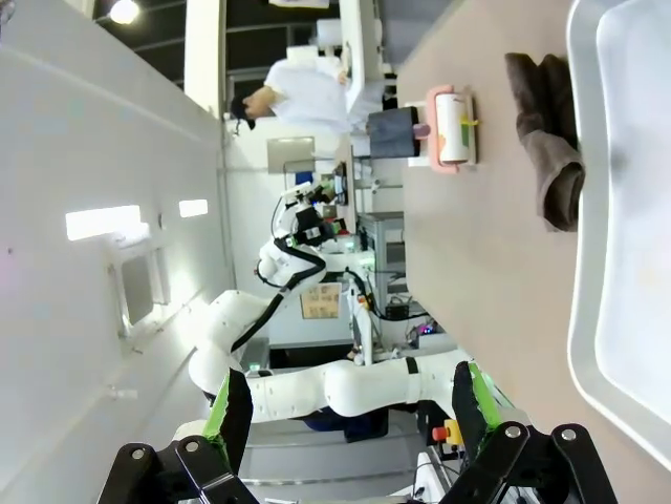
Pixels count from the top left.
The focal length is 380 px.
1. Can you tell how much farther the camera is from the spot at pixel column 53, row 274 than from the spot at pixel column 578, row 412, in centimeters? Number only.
153
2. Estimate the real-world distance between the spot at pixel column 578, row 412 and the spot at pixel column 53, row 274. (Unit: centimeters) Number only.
238
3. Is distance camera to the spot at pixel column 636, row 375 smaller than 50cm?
yes
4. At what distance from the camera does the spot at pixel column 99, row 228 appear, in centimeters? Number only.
229
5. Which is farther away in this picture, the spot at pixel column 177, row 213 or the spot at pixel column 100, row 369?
spot at pixel column 177, row 213
